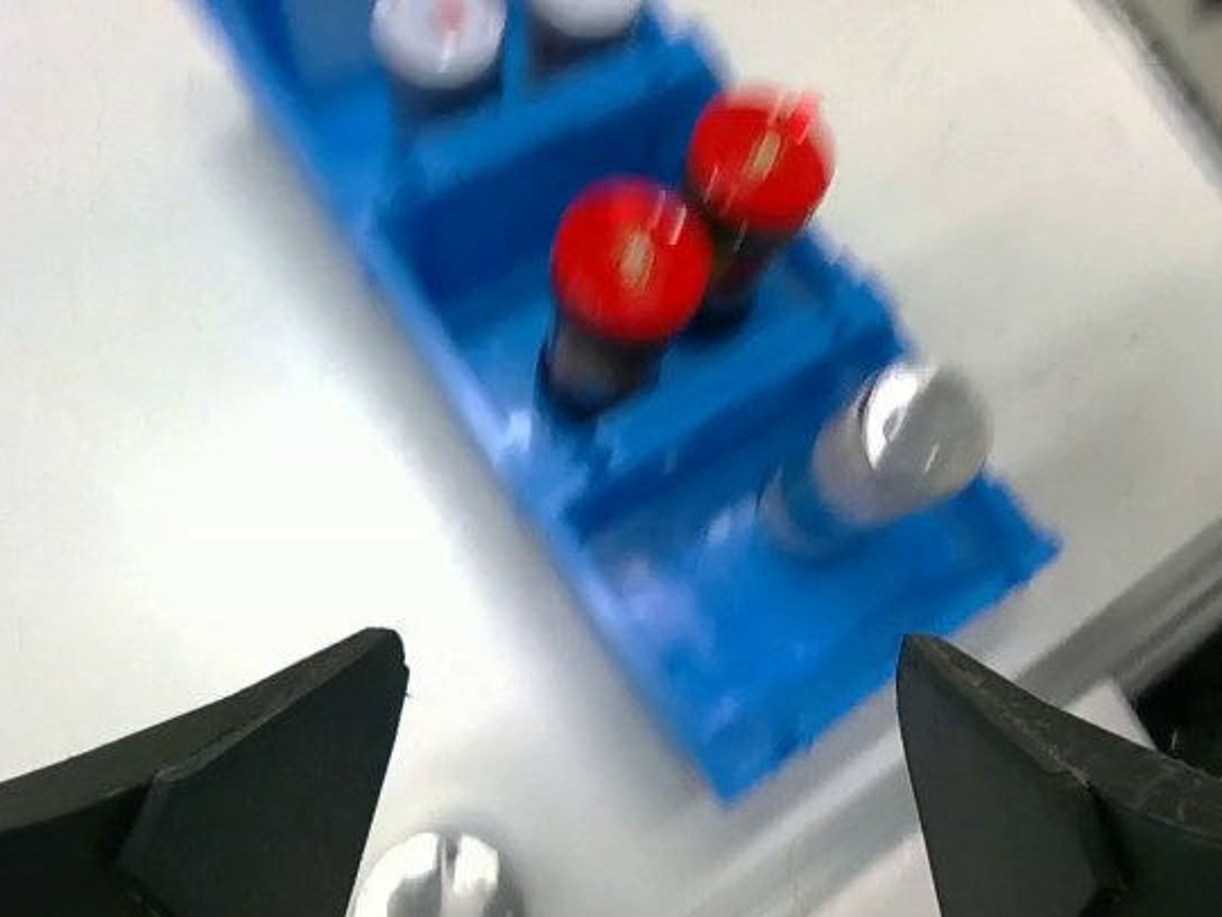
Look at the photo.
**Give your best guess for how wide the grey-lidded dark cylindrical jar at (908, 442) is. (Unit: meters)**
0.053 meters

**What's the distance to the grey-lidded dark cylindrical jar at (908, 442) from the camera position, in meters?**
0.354 meters

